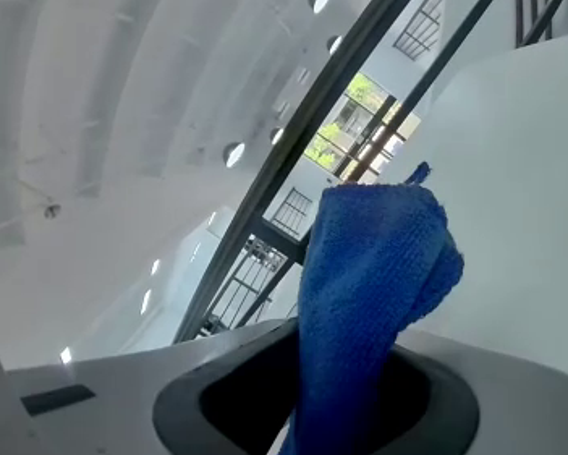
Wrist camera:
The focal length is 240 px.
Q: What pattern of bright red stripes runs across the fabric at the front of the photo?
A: There are no red stripes; the fabric is plain blue.
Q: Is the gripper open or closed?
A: The gripper appears to be closed on the fabric it is holding.
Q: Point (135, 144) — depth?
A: roughly 4.1 m
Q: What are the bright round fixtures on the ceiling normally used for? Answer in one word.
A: Lighting
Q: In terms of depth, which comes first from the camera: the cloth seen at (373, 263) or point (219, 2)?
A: the cloth seen at (373, 263)
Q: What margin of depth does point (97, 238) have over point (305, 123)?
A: roughly 3.0 m
